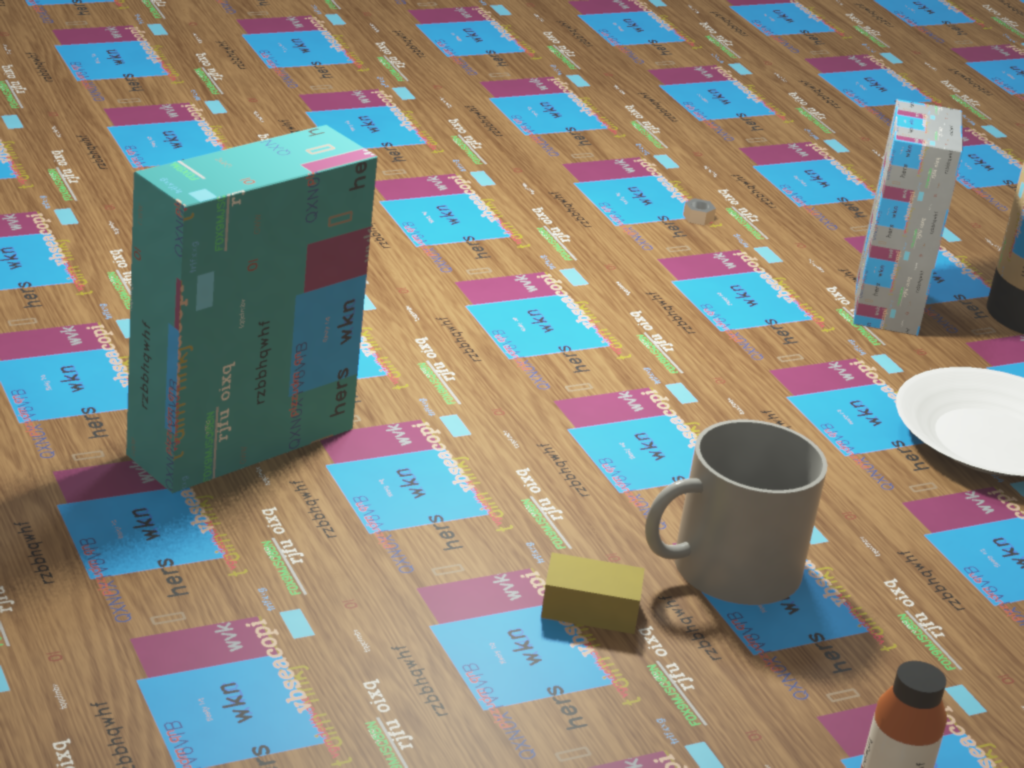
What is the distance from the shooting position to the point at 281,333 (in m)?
1.506

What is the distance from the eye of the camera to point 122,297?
1738 mm

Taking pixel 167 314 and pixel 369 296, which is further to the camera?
pixel 369 296

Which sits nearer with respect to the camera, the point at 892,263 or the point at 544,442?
the point at 544,442

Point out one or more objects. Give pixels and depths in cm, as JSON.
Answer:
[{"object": "box", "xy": [908, 216], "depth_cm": 178.6}, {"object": "block", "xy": [592, 593], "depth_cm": 141.6}]

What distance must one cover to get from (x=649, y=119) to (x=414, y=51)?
27.1cm

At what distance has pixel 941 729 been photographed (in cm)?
128.0

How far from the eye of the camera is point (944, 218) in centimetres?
178.2

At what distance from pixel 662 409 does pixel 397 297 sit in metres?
0.258

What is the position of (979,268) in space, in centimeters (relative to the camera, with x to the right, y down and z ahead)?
(43.3, -10.7, 196.8)

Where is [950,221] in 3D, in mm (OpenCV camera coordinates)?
(423, -157, 2049)

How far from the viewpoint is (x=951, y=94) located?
7.652 feet

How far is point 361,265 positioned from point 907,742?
0.523 m

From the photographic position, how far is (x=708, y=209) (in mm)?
1978

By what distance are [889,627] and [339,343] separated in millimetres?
442

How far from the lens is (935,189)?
1770mm

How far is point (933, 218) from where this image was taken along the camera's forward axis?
1783mm

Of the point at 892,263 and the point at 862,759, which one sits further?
the point at 892,263
